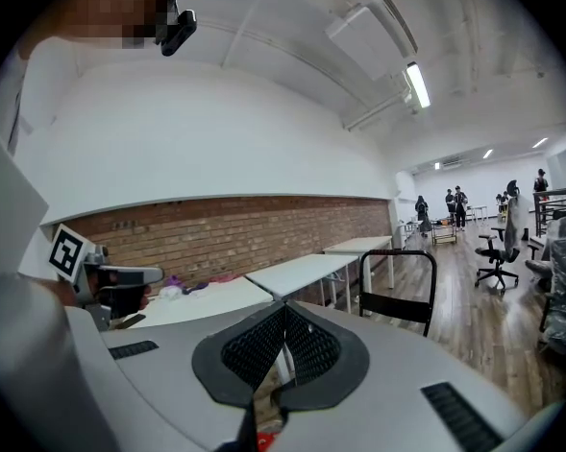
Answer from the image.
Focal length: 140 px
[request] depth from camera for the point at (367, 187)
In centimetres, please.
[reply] Its depth is about 234.2 centimetres.
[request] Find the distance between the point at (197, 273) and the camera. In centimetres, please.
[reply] About 100.4 centimetres.
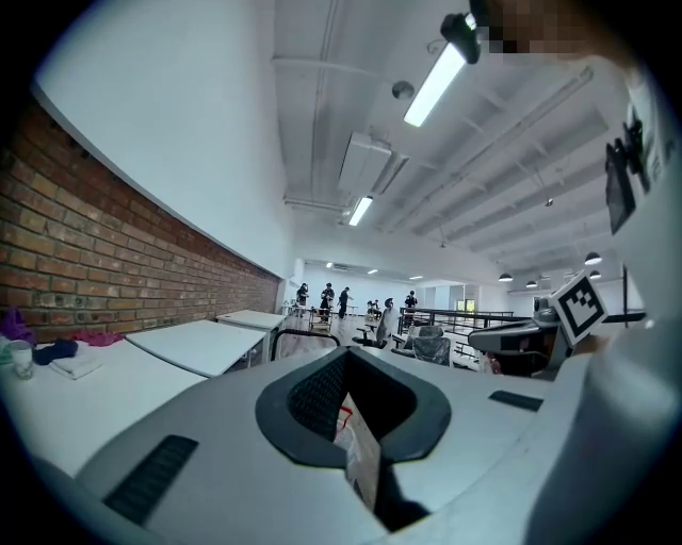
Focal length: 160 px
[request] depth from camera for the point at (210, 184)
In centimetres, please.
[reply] Its depth is about 81.4 centimetres.
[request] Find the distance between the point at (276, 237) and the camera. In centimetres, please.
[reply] About 272.0 centimetres.
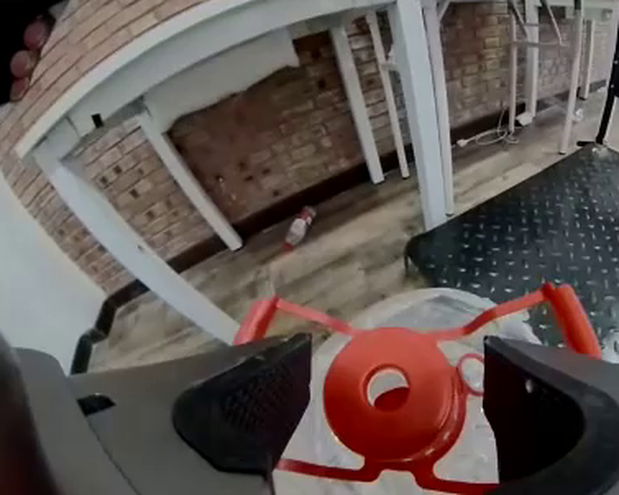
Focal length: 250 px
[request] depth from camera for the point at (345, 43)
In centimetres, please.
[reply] Its depth is about 73.2 centimetres.
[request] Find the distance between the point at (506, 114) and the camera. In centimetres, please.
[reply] About 99.9 centimetres.
